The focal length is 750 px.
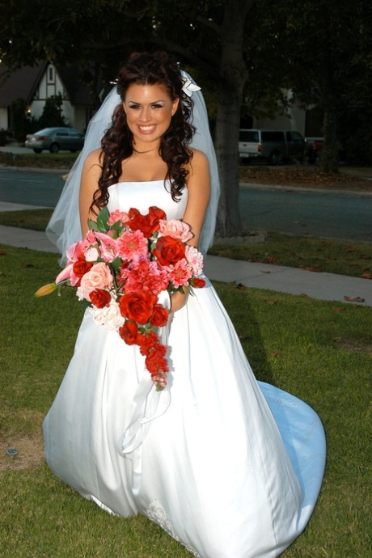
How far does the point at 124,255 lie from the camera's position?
3150 millimetres

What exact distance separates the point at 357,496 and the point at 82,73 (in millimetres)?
10124

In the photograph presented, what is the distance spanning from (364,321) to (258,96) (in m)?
20.1

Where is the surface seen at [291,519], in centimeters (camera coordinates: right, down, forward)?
(50, 115, 358)

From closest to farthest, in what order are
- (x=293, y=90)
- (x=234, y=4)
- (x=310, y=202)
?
(x=234, y=4) → (x=310, y=202) → (x=293, y=90)

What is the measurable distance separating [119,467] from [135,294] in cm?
97

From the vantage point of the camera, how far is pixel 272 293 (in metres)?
8.48

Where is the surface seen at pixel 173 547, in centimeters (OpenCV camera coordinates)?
(-6, 126, 351)

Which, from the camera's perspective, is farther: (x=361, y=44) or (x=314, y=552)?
(x=361, y=44)

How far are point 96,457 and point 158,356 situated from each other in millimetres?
800

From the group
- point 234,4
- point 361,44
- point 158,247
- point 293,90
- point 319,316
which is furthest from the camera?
point 293,90

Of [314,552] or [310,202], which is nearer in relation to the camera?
[314,552]

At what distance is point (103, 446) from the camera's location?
3615mm

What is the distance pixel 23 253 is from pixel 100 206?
23.7 ft

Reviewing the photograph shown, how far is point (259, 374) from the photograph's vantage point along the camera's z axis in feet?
19.1

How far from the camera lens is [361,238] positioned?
44.8ft

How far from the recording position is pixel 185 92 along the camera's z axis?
398 cm

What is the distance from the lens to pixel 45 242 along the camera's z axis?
1181 centimetres

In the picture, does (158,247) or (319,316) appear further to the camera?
(319,316)

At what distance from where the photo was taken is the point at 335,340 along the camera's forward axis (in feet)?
22.1

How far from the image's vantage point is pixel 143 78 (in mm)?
3725

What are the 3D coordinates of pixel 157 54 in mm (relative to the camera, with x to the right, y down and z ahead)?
(-147, -1146, 3830)

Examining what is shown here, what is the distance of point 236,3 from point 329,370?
7.32 m
